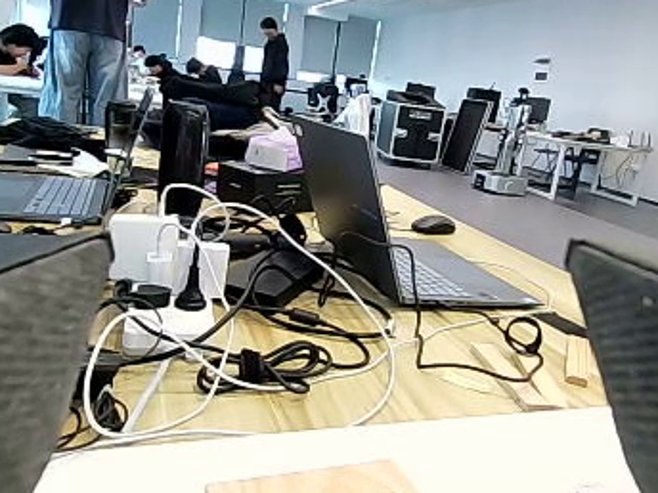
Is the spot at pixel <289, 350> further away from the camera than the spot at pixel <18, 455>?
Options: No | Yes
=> Yes
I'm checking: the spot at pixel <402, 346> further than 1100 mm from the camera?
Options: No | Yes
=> No
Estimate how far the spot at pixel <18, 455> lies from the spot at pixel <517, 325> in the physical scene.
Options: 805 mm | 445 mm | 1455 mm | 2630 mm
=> 805 mm
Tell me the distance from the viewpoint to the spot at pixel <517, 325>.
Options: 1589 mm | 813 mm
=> 813 mm
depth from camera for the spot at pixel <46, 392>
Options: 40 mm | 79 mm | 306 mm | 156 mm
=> 79 mm
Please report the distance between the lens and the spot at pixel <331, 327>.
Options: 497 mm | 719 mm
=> 719 mm
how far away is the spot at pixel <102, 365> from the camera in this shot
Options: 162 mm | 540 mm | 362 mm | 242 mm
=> 540 mm
